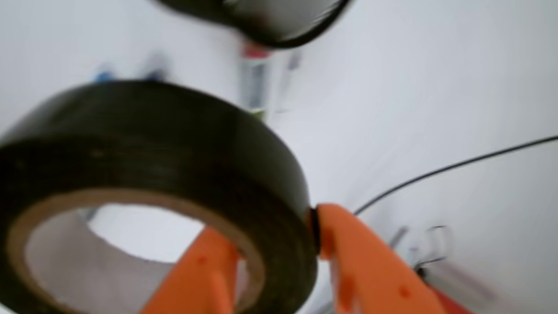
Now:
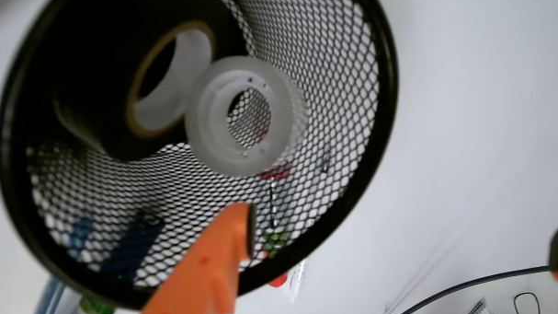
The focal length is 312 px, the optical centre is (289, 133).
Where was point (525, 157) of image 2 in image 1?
[435, 92]
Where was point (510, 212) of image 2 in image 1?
[426, 141]
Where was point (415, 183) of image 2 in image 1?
[355, 100]
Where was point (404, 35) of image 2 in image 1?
out of view
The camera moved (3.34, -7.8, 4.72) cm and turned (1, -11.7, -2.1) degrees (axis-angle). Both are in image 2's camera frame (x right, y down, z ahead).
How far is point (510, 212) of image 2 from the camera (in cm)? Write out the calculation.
Same point in image 1: (426, 141)
Lens distortion: small
With the camera's turn undone = (426, 141) rotated by (-1, 11.7, 2.1) degrees = (510, 155)
Shift in y = 155 - 212 = -57 px
Pixels from centre = 155 - 133 = 22 px
Depth = (focal length * move down - pixels from centre * move ahead) / shift = (312 * (-7.8) - 22 * 4.72) / (-57) = (-2433.6 - 103.84) / (-57) = -2537.44 / (-57) = 44.5 cm
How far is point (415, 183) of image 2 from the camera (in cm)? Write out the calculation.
Same point in image 1: (355, 100)
Lens distortion: small
With the camera's turn undone = (355, 100) rotated by (-1, 11.7, 2.1) degrees = (427, 107)
Shift in y = 107 - 183 = -76 px
Pixels from centre = 107 - 133 = -26 px
Depth = (focal length * move down - pixels from centre * move ahead) / shift = (312 * (-7.8) - (-26) * 4.72) / (-76) = (-2433.6 - (-122.72)) / (-76) = -2310.88 / (-76) = 30.4 cm
